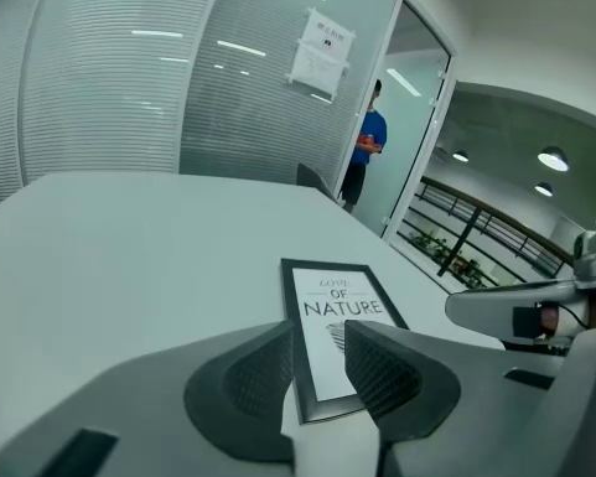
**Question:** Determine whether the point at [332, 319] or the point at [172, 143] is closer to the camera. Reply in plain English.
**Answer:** Comparing the point at [332, 319] and the point at [172, 143], the smaller distance from the camera belongs to the point at [332, 319].

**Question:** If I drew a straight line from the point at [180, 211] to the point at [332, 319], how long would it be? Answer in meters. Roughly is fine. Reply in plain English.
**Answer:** The segment joining the point at [180, 211] and the point at [332, 319] has a length of 0.35 metres.

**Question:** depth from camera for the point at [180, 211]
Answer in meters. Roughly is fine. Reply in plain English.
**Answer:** The camera is separated from the point at [180, 211] by 0.35 metres.

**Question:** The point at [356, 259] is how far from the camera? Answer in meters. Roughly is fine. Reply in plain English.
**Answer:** The range from the camera to the point at [356, 259] is 0.35 metres.

